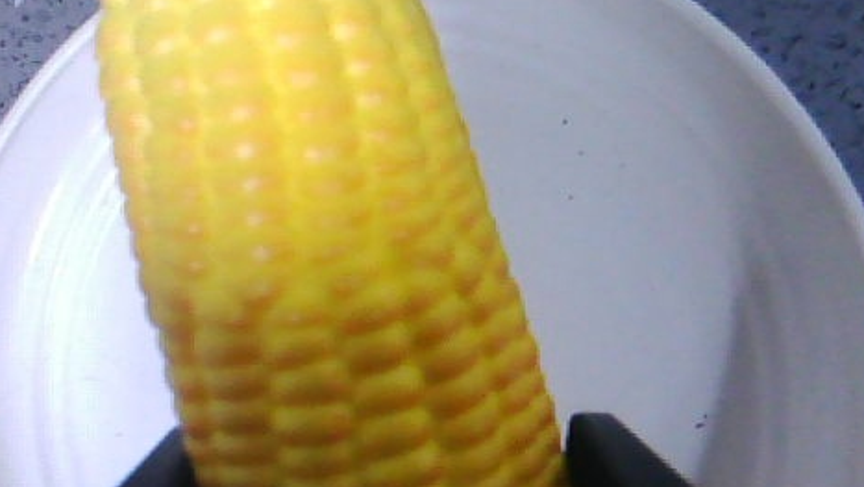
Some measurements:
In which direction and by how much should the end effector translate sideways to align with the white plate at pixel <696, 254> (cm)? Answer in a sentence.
Seen from the wrist camera, the white plate at pixel <696, 254> is offset from the fingertips by 5.5 cm right.
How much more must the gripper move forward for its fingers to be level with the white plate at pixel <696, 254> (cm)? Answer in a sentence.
Only counting the approach direction, the white plate at pixel <696, 254> is forward of the fingertip plane by 4.9 cm.
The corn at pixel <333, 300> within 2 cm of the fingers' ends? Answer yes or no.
no
